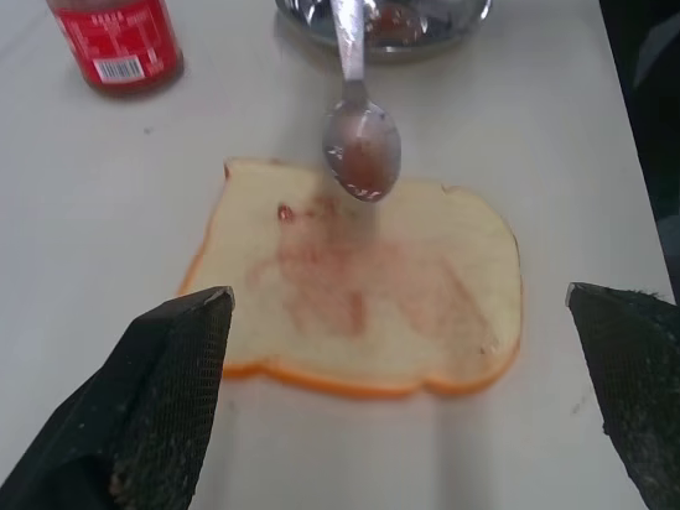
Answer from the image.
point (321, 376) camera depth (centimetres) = 17.7
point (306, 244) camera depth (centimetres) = 20.9
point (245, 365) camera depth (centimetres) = 18.2
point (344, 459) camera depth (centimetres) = 16.7
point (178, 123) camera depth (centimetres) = 28.1
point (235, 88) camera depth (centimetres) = 29.8
